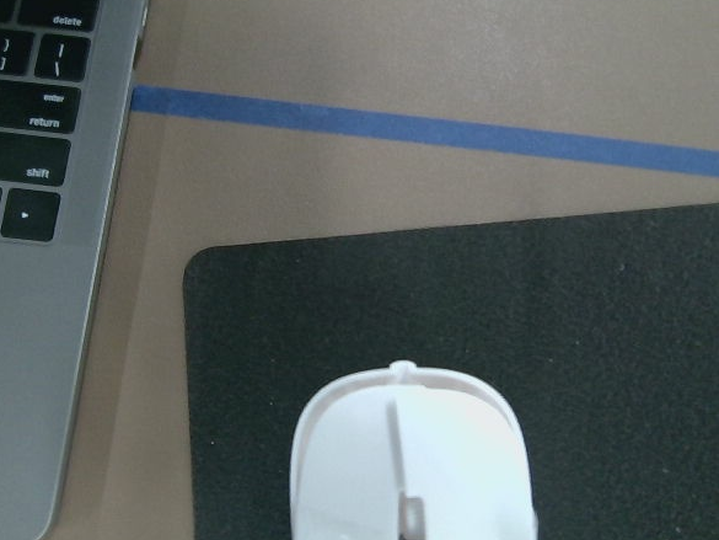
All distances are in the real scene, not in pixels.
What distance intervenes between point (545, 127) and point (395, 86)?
0.057m

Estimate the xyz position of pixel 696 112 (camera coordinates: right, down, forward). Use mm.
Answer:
(125, -58, 209)

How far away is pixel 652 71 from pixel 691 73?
0.015 metres

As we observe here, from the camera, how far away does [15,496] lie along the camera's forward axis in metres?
0.176

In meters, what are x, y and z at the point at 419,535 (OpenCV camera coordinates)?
(0.014, 0.064, 0.137)

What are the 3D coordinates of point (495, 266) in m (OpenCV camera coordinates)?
(0.047, -0.001, 0.198)

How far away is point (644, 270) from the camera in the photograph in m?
0.199

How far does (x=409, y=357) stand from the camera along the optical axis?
0.630 ft

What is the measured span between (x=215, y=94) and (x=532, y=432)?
161 mm

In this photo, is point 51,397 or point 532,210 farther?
point 532,210

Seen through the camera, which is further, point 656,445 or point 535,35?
point 535,35

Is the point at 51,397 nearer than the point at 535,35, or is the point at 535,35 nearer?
the point at 51,397

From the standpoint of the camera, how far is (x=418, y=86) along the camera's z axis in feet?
0.682

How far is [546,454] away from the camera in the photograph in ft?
0.617

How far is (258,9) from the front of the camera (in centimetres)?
21.1

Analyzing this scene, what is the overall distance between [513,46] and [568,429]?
13.9 cm

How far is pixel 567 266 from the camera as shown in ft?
0.650

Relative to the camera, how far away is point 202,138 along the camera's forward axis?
202 millimetres

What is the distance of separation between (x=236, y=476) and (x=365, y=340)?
2.38 inches

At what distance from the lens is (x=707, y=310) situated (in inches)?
7.76

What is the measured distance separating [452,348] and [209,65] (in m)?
0.133
